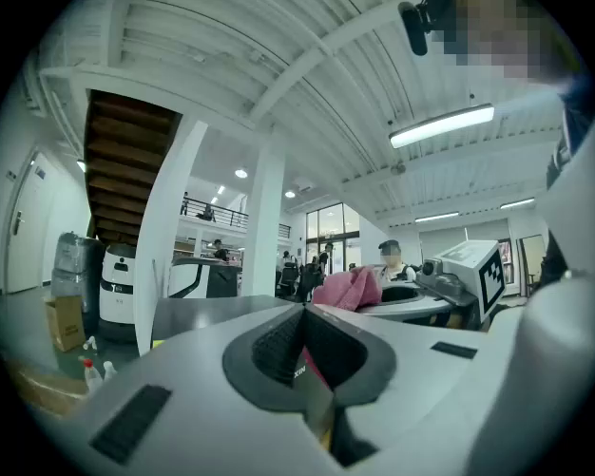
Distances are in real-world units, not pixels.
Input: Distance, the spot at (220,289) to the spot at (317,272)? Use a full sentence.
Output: A straight line from the spot at (220,289) to the spot at (317,272) would be 1.64 m long.
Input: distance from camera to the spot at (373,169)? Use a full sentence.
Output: The range from the camera to the spot at (373,169) is 2.06 m.
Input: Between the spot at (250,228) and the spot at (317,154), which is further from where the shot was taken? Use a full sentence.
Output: Of the two, the spot at (317,154) and the spot at (250,228), the farther is the spot at (317,154).
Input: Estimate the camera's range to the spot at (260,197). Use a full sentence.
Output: The distance between the lens and the spot at (260,197) is 1.24 m.
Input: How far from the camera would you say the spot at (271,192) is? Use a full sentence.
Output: The camera is separated from the spot at (271,192) by 1.32 m.
